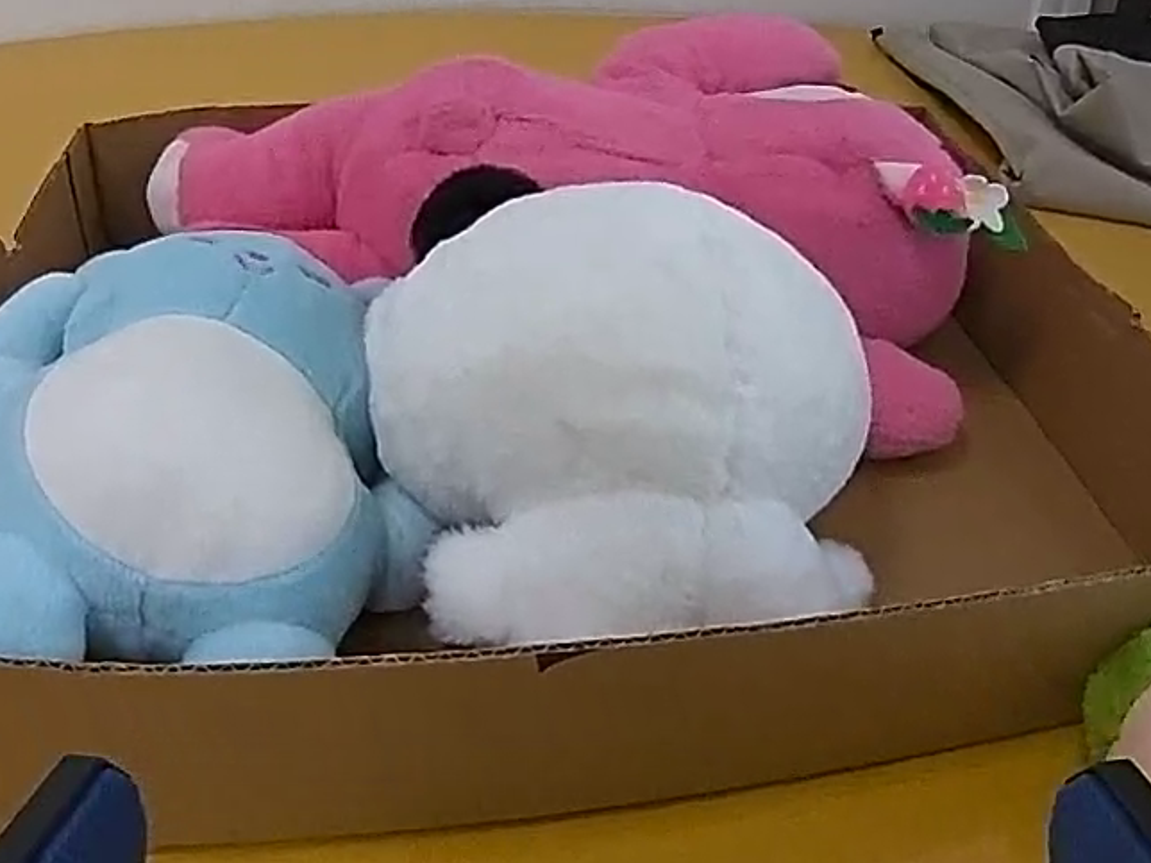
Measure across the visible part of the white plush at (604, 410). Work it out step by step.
Actual span ≈ 15.5 cm
Edge pixels: (375, 432), (871, 386)
Span in pixels = sqrt((871 - 375)^2 + (432 - 386)^2) = 498 px
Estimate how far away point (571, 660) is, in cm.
25.8
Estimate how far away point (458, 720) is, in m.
0.265
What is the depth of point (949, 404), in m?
0.440
